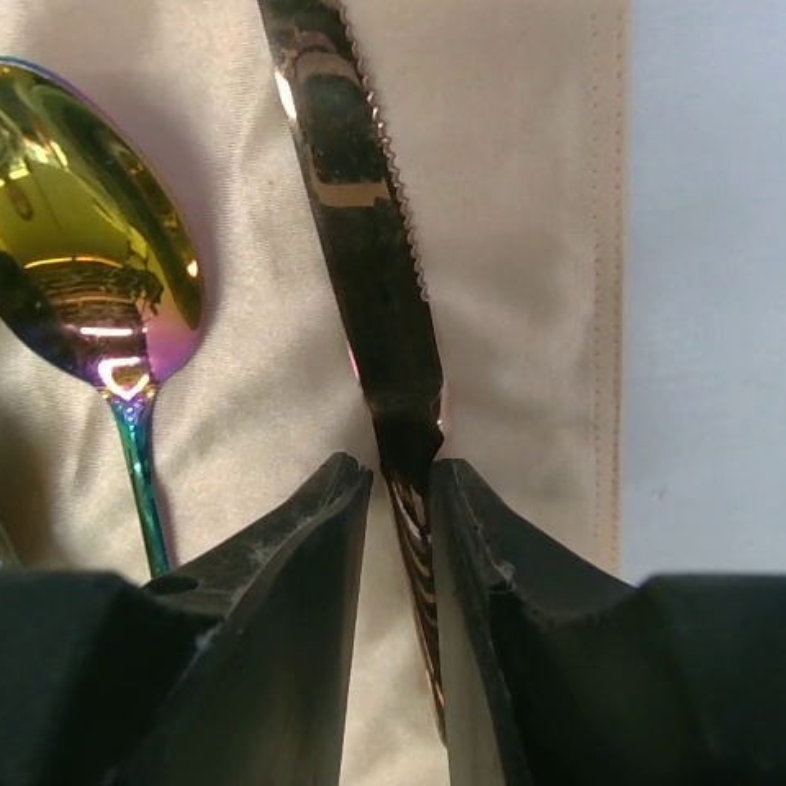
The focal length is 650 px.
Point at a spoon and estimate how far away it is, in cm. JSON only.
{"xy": [76, 244], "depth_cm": 10.9}
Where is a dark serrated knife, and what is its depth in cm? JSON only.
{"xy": [352, 180], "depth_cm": 13.1}
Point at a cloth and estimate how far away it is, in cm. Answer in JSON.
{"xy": [501, 90], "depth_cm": 13.1}
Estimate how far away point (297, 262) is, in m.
0.140
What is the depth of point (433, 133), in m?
0.132
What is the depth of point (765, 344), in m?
0.155
